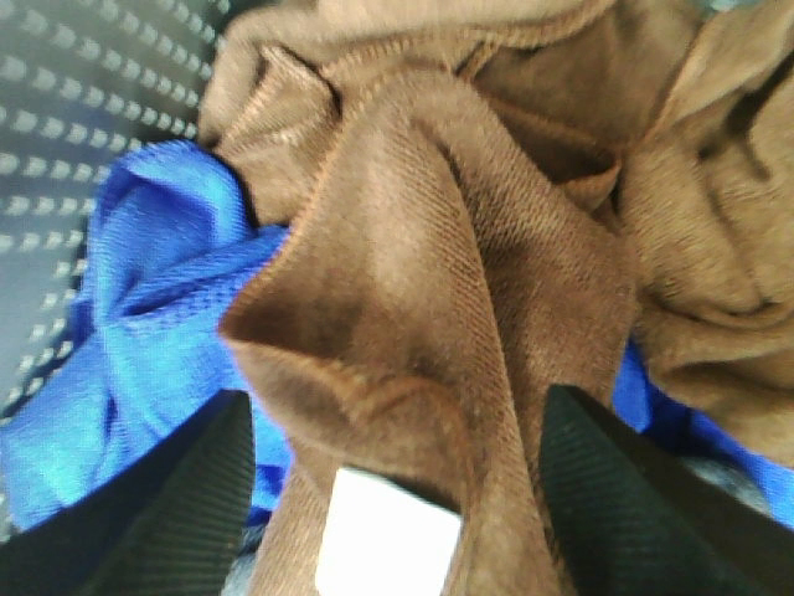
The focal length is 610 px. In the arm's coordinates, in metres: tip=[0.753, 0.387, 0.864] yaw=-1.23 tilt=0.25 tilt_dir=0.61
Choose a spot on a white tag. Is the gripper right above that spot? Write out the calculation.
White tag: at (386, 540)
Going straight down, the gripper lands at: (394, 428)
Gap right in the image ~ -0.001 m
Gap up in the image ~ -0.027 m
Image right, in the arm's axes = (cos(yaw), sin(yaw)) = (cos(-1.23), sin(-1.23)) = (0.334, -0.942)
Image up, in the arm's axes = (-sin(yaw), cos(yaw)) = (0.942, 0.334)
Move = gap right * image right + gap up * image up = -0.001 * (0.334, -0.942) + (-0.027) * (0.942, 0.334) = (-0.026, -0.008) m
Goal = tip + move = (0.753, 0.387) + (-0.026, -0.008) = (0.727, 0.379) m
Length of the move = sqrt((-0.026)**2 + (-0.008)**2) = 0.027 m
Lined up (within 0.02 m)? 0.027 >= 0.02, so no
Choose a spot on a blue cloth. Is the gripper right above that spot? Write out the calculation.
Blue cloth: at (150, 337)
Going straight down, the gripper lands at: (394, 428)
Gap right in the image ~ -0.066 m
Gap up in the image ~ 0.008 m
Image right, in the arm's axes = (cos(yaw), sin(yaw)) = (cos(-1.23), sin(-1.23)) = (0.334, -0.942)
Image up, in the arm's axes = (-sin(yaw), cos(yaw)) = (0.942, 0.334)
Move = gap right * image right + gap up * image up = -0.066 * (0.334, -0.942) + 0.008 * (0.942, 0.334) = (-0.015, 0.065) m
Goal = tip + move = (0.753, 0.387) + (-0.015, 0.065) = (0.738, 0.452) m
Length of the move = sqrt((-0.015)**2 + 0.065**2) = 0.067 m
Lined up (within 0.02 m)? 0.067 >= 0.02, so no
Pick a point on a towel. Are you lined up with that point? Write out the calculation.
Towel: at (472, 248)
Going straight down, the gripper lands at: (394, 428)
Gap right in the image ~ 0.016 m
Gap up in the image ~ 0.034 m
Image right, in the arm's axes = (cos(yaw), sin(yaw)) = (cos(-1.23), sin(-1.23)) = (0.334, -0.942)
Image up, in the arm's axes = (-sin(yaw), cos(yaw)) = (0.942, 0.334)
Move = gap right * image right + gap up * image up = 0.016 * (0.334, -0.942) + 0.034 * (0.942, 0.334) = (0.037, -0.004) m
Goal = tip + move = (0.753, 0.387) + (0.037, -0.004) = (0.790, 0.383) m
Length of the move = sqrt(0.037**2 + (-0.004)**2) = 0.037 m
Lined up (within 0.02 m)? 0.037 >= 0.02, so no
